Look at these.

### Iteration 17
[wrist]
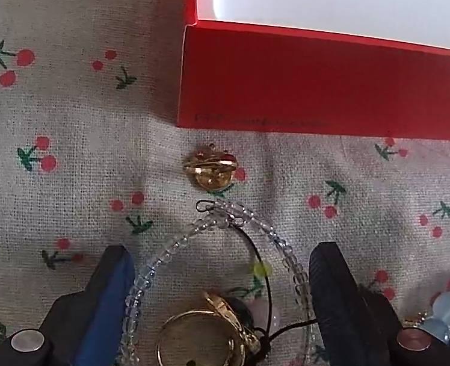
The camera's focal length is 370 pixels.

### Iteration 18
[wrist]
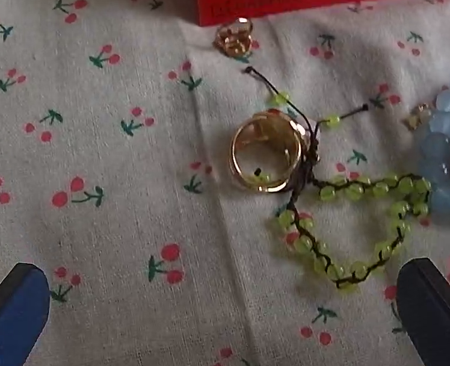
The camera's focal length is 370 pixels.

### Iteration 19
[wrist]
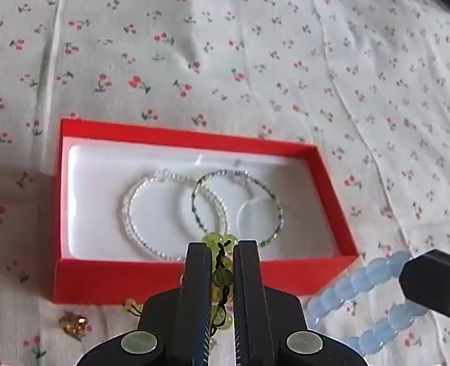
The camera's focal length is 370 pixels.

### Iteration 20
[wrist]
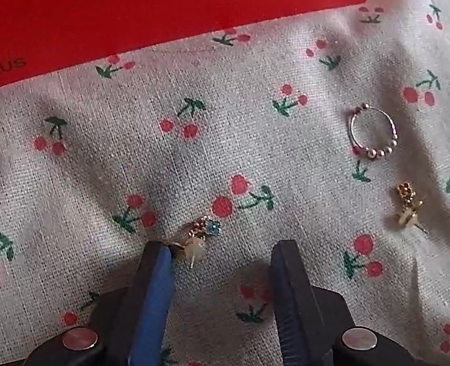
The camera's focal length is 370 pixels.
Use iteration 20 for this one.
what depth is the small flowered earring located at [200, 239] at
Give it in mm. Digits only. 122
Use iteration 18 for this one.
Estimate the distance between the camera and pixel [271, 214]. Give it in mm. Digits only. 152
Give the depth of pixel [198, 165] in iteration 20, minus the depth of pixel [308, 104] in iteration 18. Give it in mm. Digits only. -43
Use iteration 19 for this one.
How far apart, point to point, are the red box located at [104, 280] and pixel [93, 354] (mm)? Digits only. 149
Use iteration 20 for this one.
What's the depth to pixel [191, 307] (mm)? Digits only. 115
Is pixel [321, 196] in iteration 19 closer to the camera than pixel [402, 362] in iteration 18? No
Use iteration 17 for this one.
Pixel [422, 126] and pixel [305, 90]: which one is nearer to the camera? pixel [305, 90]
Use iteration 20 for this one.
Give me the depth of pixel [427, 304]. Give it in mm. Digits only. 124
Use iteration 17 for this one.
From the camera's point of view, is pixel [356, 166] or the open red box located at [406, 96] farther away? pixel [356, 166]
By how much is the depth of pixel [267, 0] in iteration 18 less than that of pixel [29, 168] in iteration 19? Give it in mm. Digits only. 101
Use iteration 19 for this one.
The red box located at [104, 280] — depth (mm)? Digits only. 222
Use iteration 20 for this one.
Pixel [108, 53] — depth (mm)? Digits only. 133
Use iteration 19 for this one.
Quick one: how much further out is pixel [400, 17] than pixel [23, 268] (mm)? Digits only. 327
